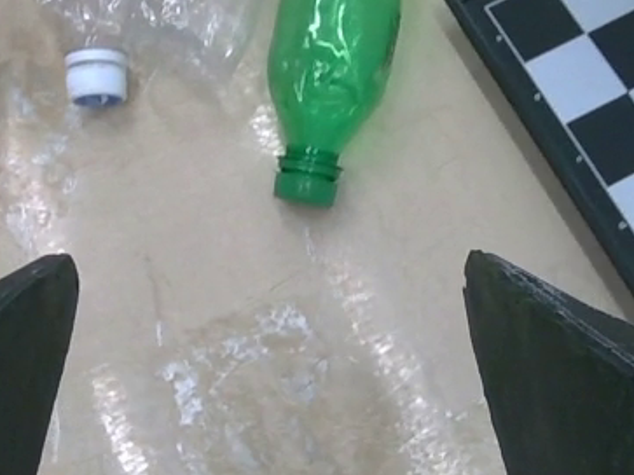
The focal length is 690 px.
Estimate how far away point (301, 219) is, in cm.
34.2
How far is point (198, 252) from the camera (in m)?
0.34
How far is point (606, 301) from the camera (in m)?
0.32
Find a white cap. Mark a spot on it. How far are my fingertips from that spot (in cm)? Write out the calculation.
Where the fingertips would meet: pixel (267, 271), depth ≈ 14.9 cm
White cap: pixel (95, 72), depth ≈ 33.8 cm
Forward = object depth − fingertip depth = 33.8 − 14.9 = 18.9 cm
Right of the fingertips ≈ -8.7 cm
Down from the fingertips ≈ -7.5 cm
Straight-line distance = √(forward² + right² + down²) = √(18.9² + (-8.7)² + (-7.5)²) = 22.1 cm
